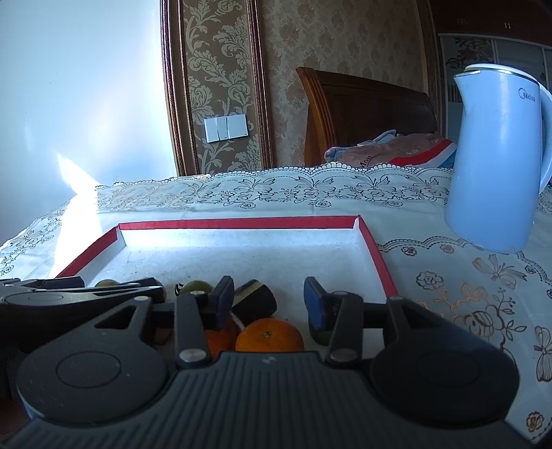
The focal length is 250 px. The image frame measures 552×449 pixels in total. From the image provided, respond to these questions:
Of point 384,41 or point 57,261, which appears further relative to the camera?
point 384,41

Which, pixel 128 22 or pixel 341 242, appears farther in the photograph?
pixel 128 22

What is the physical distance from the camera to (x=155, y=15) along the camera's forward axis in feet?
2.063

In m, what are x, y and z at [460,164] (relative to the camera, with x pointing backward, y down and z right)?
(-0.262, -0.070, 0.253)

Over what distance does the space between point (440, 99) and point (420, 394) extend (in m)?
3.288

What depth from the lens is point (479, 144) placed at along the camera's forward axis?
22.3 centimetres

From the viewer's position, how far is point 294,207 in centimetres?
39.2

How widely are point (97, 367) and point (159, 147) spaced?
2.957ft

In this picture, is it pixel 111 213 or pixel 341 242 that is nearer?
pixel 341 242

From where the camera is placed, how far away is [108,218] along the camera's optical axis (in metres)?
0.426

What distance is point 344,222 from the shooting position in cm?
27.2

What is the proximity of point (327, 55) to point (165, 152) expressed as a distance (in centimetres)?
99.1

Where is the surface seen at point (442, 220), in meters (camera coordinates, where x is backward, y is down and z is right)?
(-0.309, 0.003, 0.251)

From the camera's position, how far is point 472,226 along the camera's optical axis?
24.8cm

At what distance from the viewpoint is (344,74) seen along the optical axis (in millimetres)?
1267

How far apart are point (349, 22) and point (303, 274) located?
64.56 inches

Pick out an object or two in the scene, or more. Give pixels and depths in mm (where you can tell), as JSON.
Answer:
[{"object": "lace-patterned tablecloth", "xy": [448, 294]}, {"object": "light blue kettle", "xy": [497, 159]}, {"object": "orange", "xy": [270, 335], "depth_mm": 139}]

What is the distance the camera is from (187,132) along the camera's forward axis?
819 millimetres
